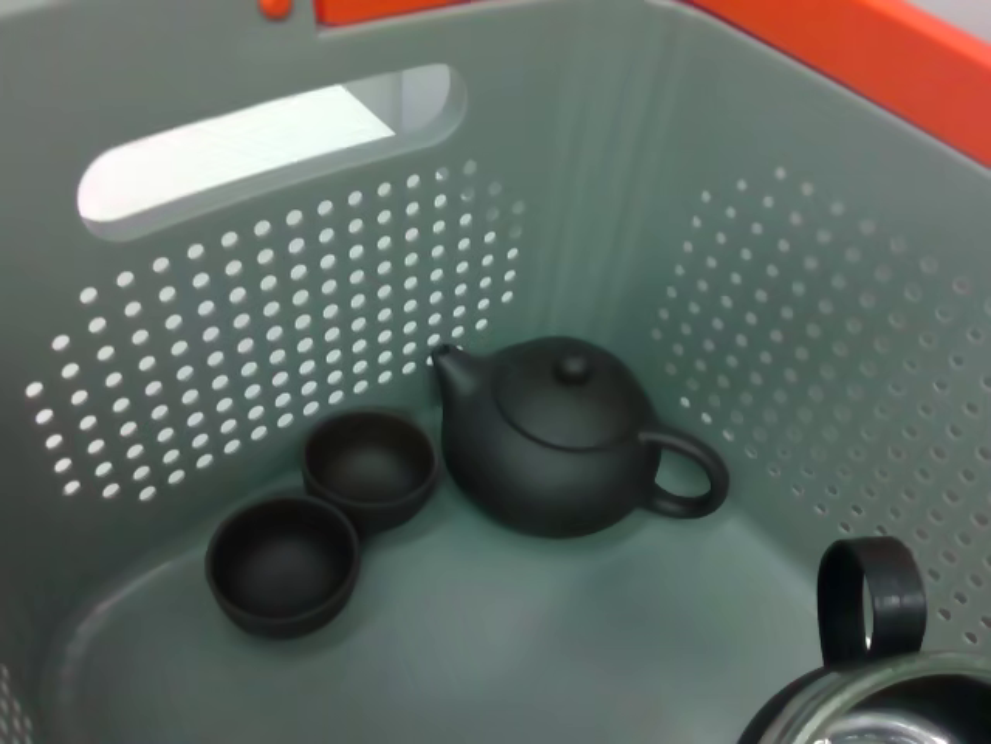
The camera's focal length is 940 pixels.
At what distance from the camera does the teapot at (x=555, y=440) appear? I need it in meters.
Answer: 0.327 m
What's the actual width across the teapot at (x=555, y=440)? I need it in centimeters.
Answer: 8.7 cm
